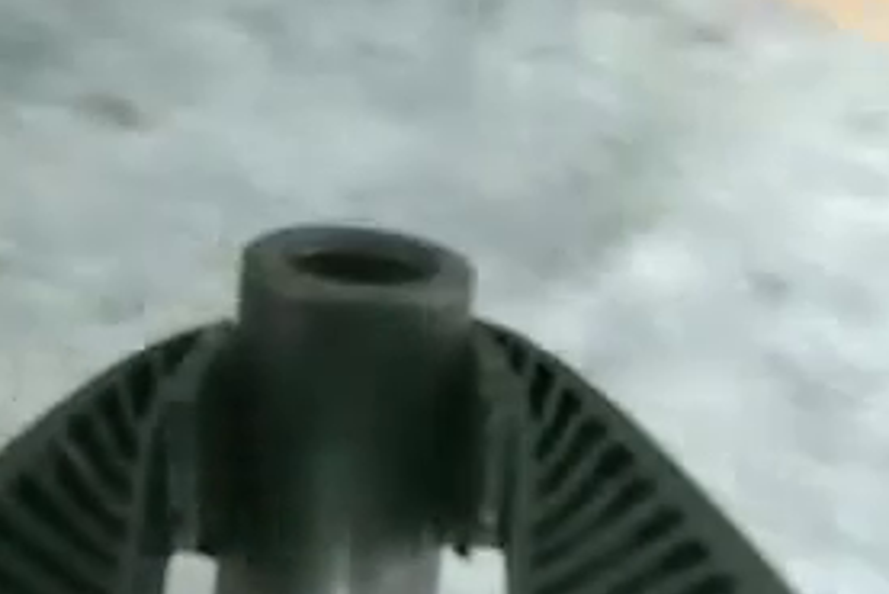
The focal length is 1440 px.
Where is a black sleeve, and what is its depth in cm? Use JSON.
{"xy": [338, 531], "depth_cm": 11.3}
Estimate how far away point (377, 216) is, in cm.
24.0
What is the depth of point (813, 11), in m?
0.239
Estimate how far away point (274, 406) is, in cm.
11.4
